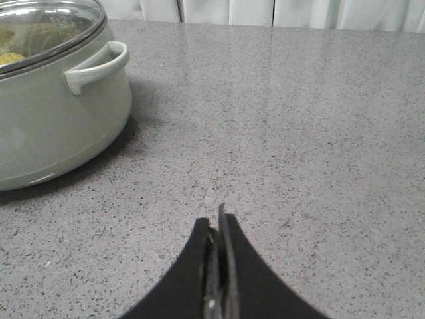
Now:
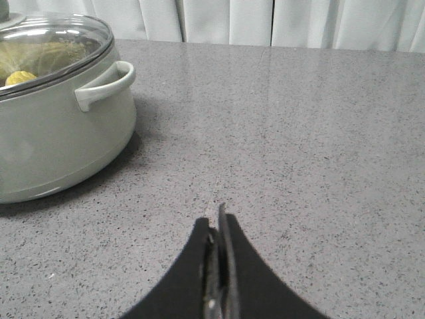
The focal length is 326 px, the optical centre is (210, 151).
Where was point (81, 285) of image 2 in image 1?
[75, 276]
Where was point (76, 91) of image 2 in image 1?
[66, 73]
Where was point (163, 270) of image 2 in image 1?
[160, 261]
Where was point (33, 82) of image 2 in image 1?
[20, 62]
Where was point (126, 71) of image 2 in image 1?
[119, 51]
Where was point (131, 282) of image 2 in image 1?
[127, 273]
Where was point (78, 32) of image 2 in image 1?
[68, 10]
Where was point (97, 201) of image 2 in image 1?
[92, 189]
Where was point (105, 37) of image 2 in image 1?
[97, 16]
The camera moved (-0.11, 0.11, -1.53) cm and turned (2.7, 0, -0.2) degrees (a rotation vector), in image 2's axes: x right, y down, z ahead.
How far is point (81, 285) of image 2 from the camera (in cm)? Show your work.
Match in image 1: (75, 276)
Lens distortion: small
Corrected for the turn = (75, 276) rotated by (-2.7, 0, 0.2) degrees = (72, 293)
Disparity in x = 72 - 81 = -9 px, too small to triangulate
Estimated depth ≈ 28.7 cm
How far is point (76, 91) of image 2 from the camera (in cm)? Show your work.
Match in image 1: (66, 73)
Lens distortion: small
Corrected for the turn = (66, 73) rotated by (-2.7, 0, 0.2) degrees = (68, 89)
Disparity in x = 68 - 76 = -8 px, too small to triangulate
Estimated depth ≈ 31.3 cm
